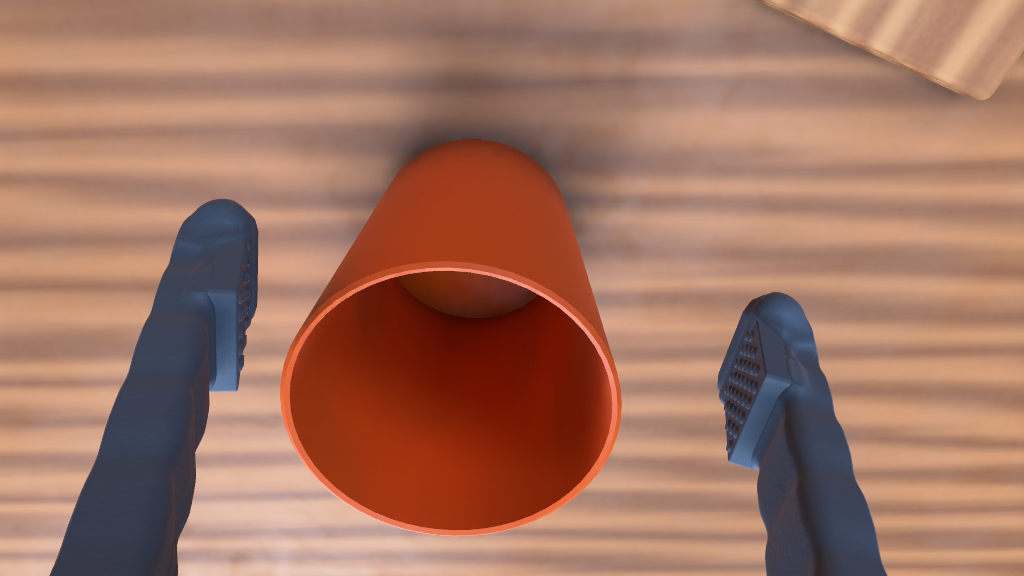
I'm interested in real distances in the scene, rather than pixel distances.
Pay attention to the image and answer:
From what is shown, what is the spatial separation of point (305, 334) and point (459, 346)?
121 mm

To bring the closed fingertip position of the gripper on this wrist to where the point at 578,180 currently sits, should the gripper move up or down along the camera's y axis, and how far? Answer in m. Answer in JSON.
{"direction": "up", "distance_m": 0.049}

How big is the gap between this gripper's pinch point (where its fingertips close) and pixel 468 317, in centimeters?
13.0

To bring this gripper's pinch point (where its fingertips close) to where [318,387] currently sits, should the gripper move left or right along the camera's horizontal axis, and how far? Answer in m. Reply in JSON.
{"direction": "left", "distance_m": 0.056}

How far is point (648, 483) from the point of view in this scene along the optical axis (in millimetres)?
364

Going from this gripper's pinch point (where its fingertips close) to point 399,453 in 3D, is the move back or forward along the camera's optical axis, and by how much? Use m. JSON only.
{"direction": "forward", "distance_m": 0.043}

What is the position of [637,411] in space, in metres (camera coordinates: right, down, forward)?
(0.065, 0.064, 0.341)

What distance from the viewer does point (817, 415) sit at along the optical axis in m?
0.135

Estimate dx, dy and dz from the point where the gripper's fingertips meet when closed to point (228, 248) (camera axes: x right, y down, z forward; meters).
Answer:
(-0.060, -0.012, -0.030)

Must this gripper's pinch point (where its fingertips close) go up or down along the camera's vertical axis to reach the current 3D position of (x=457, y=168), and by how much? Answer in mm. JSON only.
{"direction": "up", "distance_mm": 45}

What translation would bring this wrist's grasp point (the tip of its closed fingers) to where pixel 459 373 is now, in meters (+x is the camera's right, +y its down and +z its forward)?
(-0.019, 0.032, 0.091)

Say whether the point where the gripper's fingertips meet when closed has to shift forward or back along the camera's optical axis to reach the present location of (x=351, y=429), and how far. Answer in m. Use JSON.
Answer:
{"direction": "forward", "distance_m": 0.035}

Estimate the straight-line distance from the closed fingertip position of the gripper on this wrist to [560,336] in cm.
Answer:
8.3

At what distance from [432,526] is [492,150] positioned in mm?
141

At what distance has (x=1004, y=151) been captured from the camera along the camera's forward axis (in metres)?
0.279

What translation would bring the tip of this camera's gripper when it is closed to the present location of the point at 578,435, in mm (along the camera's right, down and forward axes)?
(23, 43, 28)

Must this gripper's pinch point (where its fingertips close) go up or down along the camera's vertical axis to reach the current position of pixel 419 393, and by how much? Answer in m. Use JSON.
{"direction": "down", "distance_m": 0.037}

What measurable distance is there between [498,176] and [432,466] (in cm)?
10.1

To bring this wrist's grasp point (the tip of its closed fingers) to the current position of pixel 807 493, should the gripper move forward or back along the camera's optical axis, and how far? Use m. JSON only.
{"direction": "back", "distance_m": 0.063}

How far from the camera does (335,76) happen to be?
26.4 cm
